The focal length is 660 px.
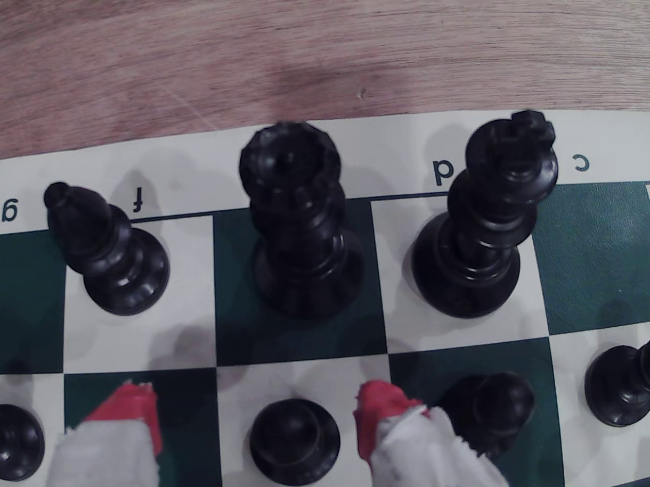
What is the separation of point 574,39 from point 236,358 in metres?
0.129

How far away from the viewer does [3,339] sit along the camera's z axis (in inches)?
5.62

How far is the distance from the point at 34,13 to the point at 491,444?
7.27 inches

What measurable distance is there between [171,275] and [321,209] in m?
0.053

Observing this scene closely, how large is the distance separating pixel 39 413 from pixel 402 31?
5.36 inches

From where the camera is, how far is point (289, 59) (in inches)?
6.68

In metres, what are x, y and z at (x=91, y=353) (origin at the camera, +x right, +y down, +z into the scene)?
(-0.053, 0.025, 0.141)

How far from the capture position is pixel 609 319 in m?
0.139

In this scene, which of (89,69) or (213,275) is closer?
(213,275)

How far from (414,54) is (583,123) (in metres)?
0.049

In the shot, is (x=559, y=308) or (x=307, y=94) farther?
(x=307, y=94)

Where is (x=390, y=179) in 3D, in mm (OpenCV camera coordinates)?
(15, -15, 154)

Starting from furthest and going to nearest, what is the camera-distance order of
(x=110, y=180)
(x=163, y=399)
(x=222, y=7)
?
(x=222, y=7), (x=110, y=180), (x=163, y=399)

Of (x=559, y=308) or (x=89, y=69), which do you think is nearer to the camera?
(x=559, y=308)

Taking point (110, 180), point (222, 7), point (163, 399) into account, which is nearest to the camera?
point (163, 399)

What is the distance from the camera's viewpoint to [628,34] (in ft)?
0.564

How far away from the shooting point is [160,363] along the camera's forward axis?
13.9 cm

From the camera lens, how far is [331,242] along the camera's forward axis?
13.3 cm

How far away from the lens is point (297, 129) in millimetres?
102

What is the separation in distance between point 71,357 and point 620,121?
153 mm

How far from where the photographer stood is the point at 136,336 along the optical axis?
14.2cm

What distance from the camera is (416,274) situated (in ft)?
0.466

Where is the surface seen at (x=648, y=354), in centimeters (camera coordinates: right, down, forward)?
(6.3, 2.1, 11.0)
